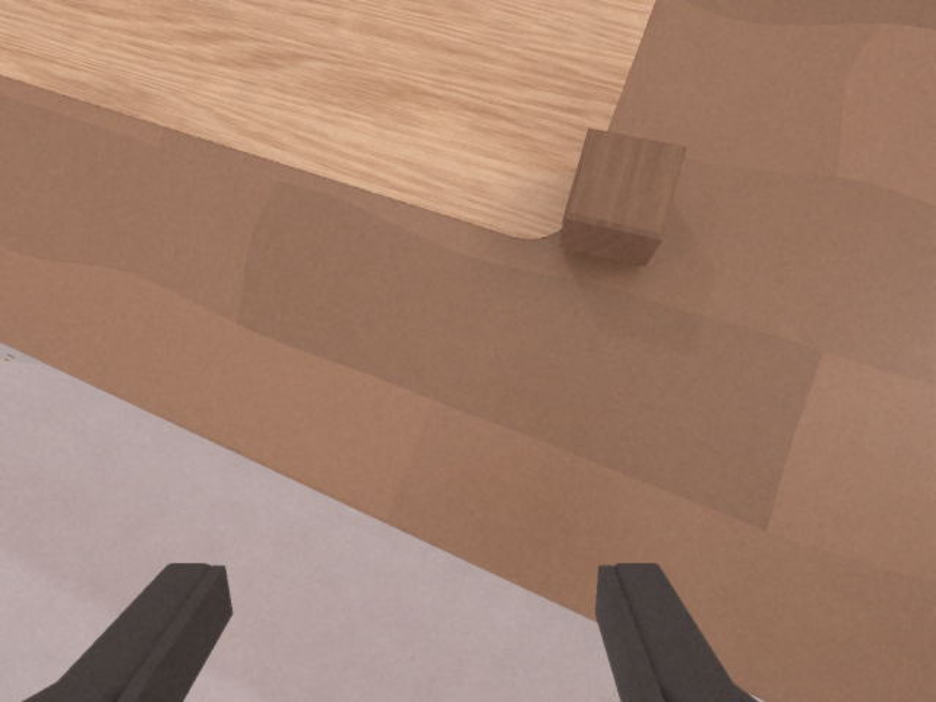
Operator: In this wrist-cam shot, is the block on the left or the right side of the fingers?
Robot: right
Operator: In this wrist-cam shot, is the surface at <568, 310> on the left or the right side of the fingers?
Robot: right
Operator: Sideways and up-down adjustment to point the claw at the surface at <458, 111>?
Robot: 5 mm right, then 91 mm up
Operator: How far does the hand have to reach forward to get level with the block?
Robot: ~78 mm
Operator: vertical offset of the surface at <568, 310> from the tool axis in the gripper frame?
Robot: 27 mm up
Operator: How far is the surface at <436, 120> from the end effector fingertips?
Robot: ~156 mm
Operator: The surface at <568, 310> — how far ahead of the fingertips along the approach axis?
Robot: ~95 mm
